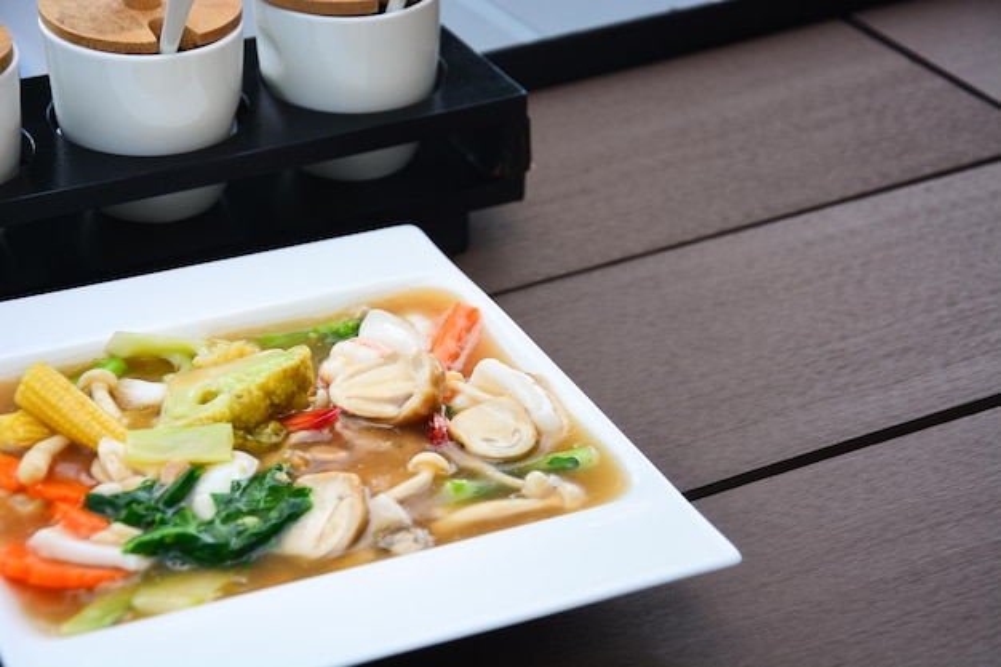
In this image, the depth of the baby corn seen at (64, 407) is roughly 760 mm.
The white ceramic cup seen at (147, 109) lies at roughly 866 mm from the camera.
The range from the camera to the point at (622, 197) is 1034 mm.
